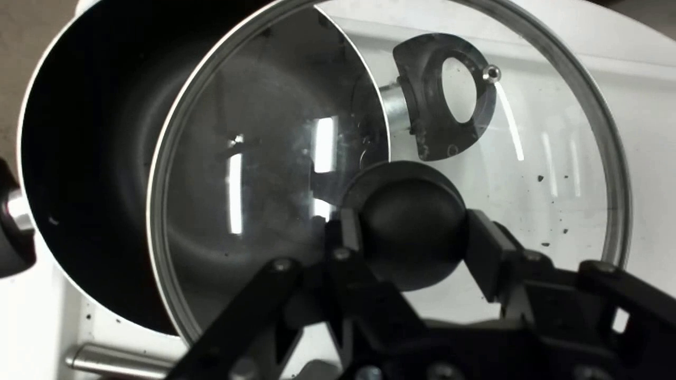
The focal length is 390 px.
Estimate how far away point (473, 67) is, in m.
0.23
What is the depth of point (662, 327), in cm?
9.8
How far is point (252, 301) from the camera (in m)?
0.10
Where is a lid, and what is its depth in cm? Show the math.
Position in the image: (334, 90)
Opposite edges: (149, 187), (605, 105)
Apparent size = √((605 − 149)² + (187 − 105)²) = 463 px
Real size ≈ 25.1 cm
Distance from the camera = focal length × real size / apparent size = 390 × 25.1 / 463 = 21.1 cm
